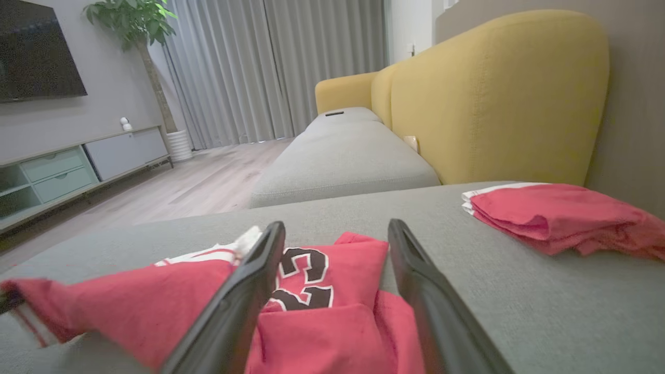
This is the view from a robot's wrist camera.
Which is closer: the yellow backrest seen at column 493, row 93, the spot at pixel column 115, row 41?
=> the yellow backrest seen at column 493, row 93
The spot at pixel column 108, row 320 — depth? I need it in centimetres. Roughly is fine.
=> 20 cm
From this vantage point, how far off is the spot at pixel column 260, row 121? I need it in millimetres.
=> 3810 mm
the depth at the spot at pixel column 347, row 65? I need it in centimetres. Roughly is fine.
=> 346 cm
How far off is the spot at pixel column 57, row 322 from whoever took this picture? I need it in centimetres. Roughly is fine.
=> 21 cm
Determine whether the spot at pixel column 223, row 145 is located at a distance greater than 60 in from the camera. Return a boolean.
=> true
